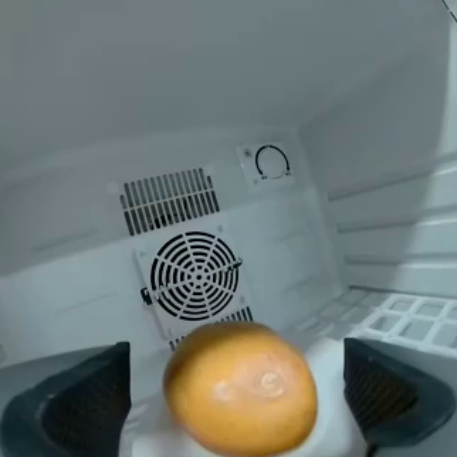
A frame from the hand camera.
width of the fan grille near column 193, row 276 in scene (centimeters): 8.4
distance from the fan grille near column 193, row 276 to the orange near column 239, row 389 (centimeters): 12.2
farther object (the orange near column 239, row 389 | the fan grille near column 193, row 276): fan grille
